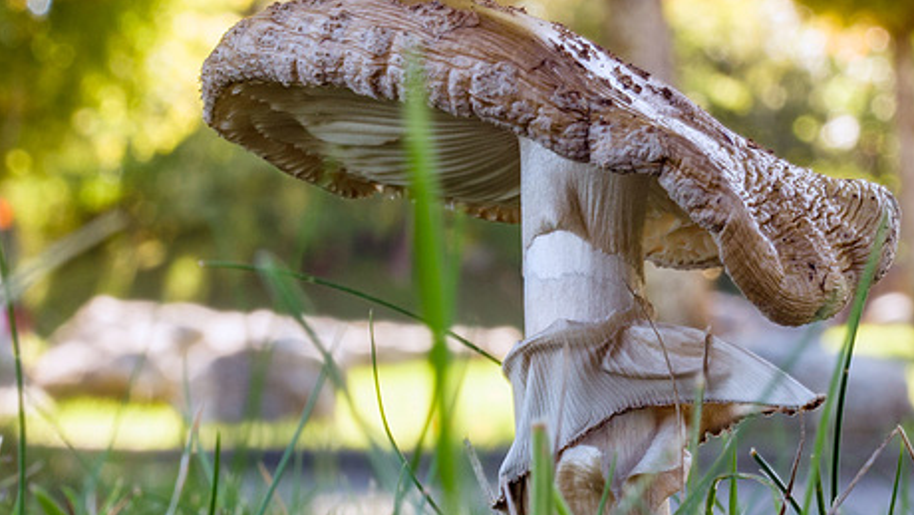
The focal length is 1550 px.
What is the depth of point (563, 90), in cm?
28.1
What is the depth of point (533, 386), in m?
0.293
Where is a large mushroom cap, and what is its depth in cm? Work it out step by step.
Position in the image: (555, 104)
Edges: (227, 38), (895, 241)
Apparent span = sqrt((895 - 227)^2 + (241 - 38)^2) = 698 px
Physical span ≈ 12.9 cm
Depth = focal length * physical span / apparent span = 1550 * 12.9 / 698 = 28.6 cm
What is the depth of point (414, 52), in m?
0.280
